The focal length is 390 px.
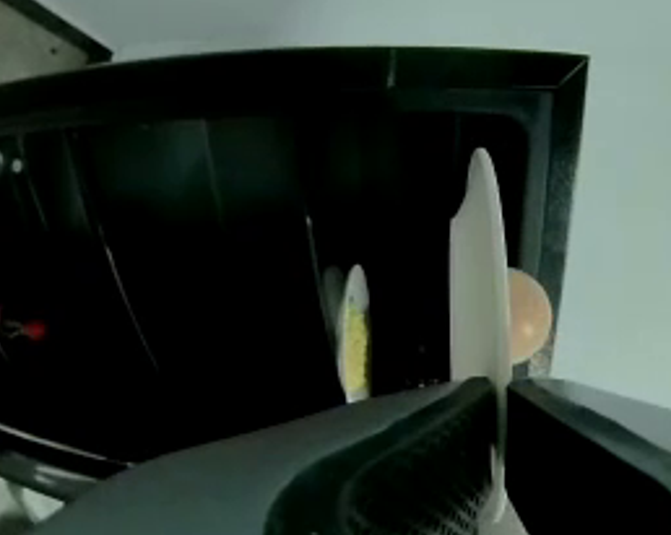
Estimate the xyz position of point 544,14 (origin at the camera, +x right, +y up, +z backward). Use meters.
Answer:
(0.406, 0.534, -0.627)

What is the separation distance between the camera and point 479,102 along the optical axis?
0.605ft

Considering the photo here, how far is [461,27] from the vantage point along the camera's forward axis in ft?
2.441

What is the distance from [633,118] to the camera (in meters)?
0.735

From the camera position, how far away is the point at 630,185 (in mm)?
765

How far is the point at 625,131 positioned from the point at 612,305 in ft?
1.506

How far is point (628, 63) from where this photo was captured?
0.715m

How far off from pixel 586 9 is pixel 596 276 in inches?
25.36

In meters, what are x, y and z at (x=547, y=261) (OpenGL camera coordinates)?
(0.130, 0.000, -0.224)

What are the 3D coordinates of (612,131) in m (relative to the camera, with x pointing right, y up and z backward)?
(0.667, 0.328, -0.758)

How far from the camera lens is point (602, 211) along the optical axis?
0.797 m

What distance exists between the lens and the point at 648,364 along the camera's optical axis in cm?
79.9

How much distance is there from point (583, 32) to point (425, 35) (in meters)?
0.381

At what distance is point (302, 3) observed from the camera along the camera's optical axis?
2.416 ft

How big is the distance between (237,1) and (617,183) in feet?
3.227

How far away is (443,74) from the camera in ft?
0.591

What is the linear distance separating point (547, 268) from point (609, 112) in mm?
839
